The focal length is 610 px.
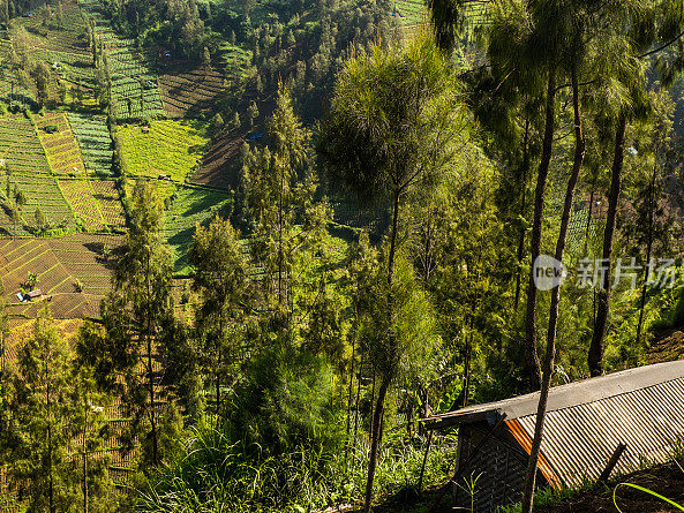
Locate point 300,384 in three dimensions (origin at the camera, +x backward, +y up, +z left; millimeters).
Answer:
(-8163, -1741, 567)

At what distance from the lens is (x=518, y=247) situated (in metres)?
14.1

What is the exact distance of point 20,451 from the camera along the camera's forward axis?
17.1 m

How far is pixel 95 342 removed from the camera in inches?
688

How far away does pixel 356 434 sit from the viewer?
10492 mm

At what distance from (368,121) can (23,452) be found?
52.6 ft

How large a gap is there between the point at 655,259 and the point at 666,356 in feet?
10.4

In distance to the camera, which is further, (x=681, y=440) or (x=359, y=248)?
(x=359, y=248)

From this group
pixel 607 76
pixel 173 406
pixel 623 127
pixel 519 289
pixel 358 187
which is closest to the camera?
pixel 607 76

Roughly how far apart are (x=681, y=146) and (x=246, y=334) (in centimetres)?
1369

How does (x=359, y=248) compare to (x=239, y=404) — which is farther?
(x=359, y=248)

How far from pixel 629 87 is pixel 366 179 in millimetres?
4016

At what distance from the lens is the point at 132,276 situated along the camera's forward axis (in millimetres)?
16342

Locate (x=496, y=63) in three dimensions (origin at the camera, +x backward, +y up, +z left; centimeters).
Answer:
(-671, 210, -168)

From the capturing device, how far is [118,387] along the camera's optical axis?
59.3 feet

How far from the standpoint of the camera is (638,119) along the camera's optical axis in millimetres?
10242

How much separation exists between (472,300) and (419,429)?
345cm

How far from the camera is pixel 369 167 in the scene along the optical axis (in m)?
6.55

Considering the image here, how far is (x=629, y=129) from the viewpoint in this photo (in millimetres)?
12158

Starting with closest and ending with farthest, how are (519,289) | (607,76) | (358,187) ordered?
(607,76) < (358,187) < (519,289)

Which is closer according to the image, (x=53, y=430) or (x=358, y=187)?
(x=358, y=187)

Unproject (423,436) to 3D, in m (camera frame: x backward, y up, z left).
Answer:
(-11.94, -3.57, -1.62)

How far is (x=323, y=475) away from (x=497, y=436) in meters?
2.42
